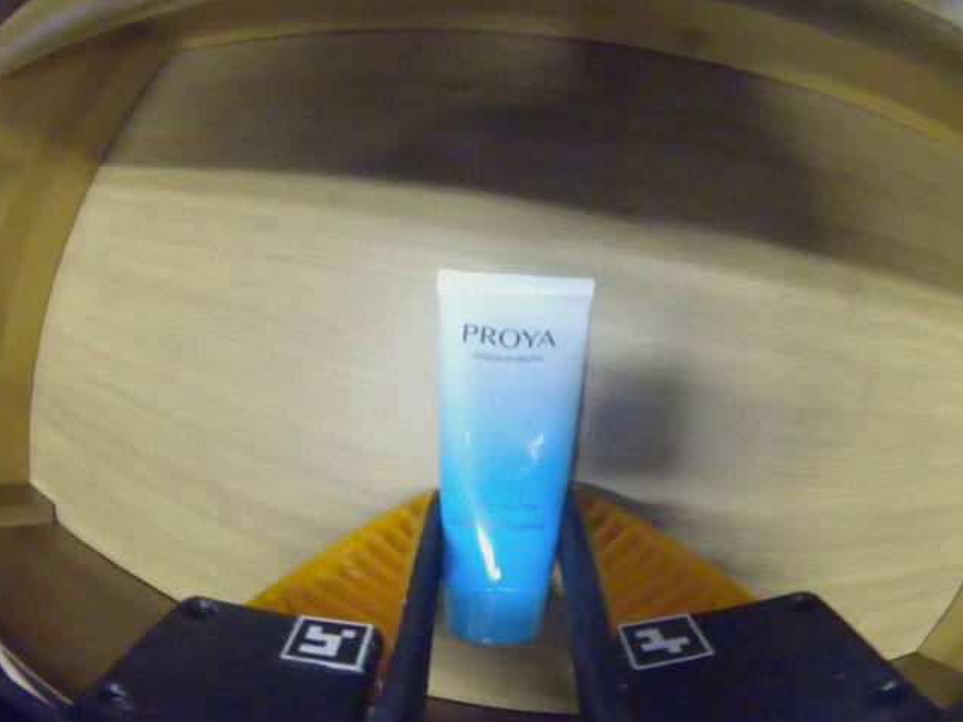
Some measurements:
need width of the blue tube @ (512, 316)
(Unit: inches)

About 1.3 in across.

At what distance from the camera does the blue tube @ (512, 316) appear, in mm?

Approximately 108 mm.

